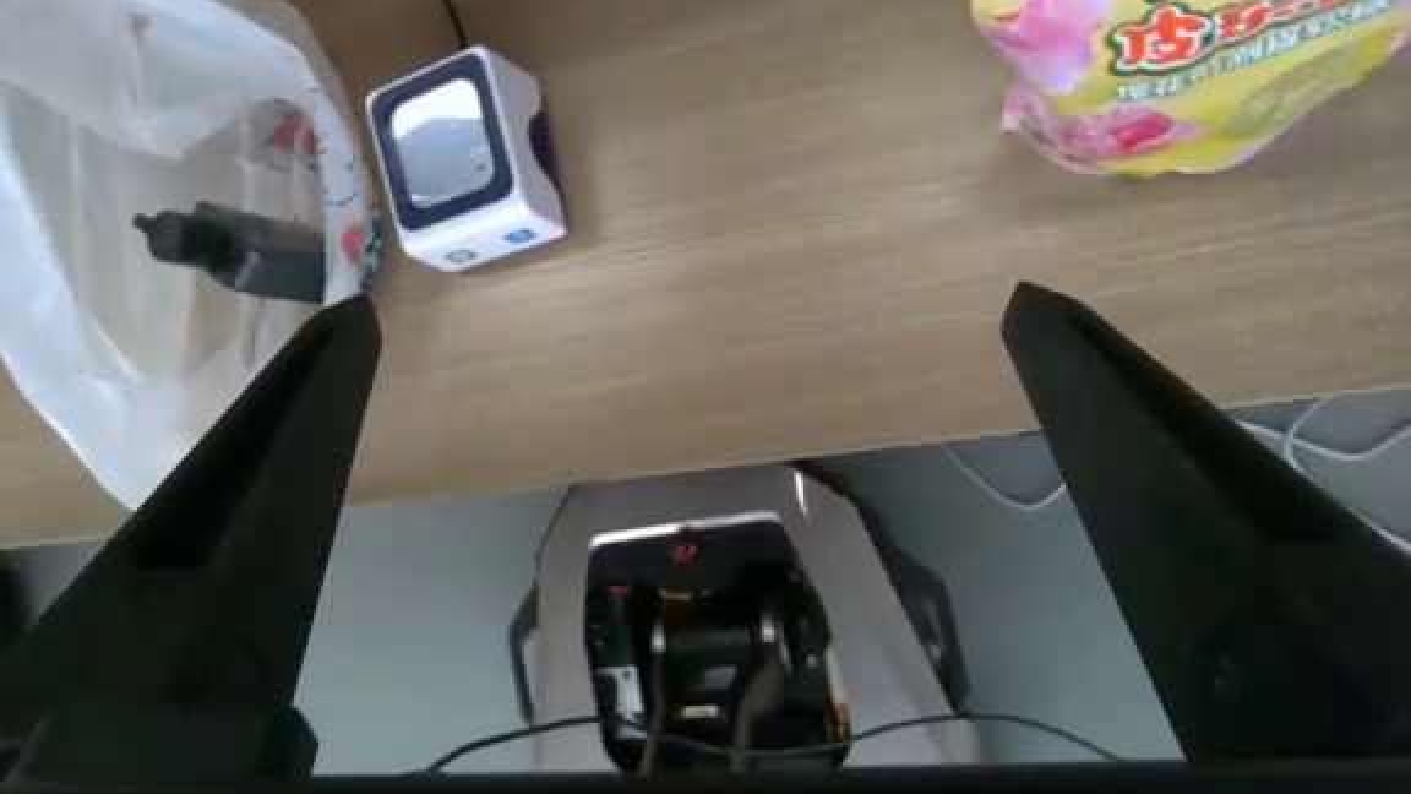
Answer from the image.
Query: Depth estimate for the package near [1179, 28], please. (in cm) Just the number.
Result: 27.9
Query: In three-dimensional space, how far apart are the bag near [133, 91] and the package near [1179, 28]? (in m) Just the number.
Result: 0.599
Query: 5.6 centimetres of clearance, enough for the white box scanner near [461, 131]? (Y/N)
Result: N
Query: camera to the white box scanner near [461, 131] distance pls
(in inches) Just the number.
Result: 19.0
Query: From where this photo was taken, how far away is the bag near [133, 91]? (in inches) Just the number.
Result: 21.5
